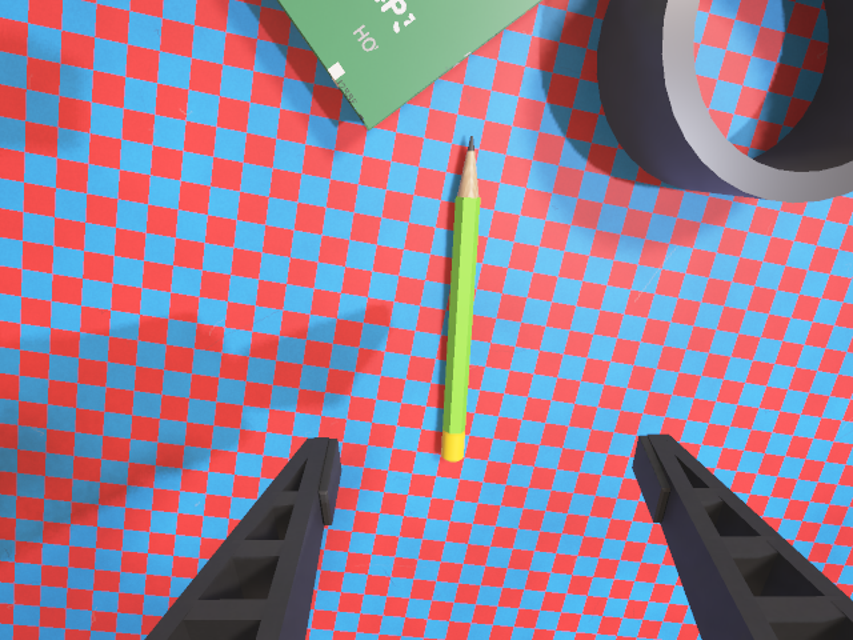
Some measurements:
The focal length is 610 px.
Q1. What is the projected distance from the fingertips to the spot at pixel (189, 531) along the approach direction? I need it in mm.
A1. Roughly 69 mm

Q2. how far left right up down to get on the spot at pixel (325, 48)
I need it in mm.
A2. 43 mm left and 65 mm up

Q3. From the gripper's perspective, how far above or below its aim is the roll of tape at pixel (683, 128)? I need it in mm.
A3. 47 mm up

